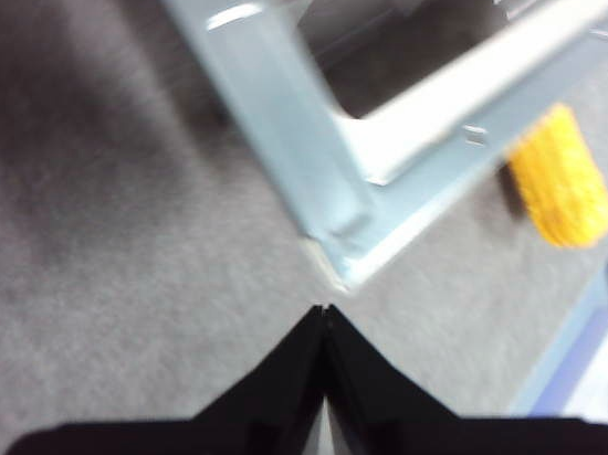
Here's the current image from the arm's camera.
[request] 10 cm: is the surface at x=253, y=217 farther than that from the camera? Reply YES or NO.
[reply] YES.
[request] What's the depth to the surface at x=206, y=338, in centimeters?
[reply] Roughly 19.7 cm.
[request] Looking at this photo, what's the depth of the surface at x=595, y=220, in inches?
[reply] Roughly 11.3 in.
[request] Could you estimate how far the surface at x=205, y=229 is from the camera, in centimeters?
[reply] Roughly 19.6 cm.
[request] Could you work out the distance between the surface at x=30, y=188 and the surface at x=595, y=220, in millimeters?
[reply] Roughly 285 mm.
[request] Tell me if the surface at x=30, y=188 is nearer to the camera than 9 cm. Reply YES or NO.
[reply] NO.
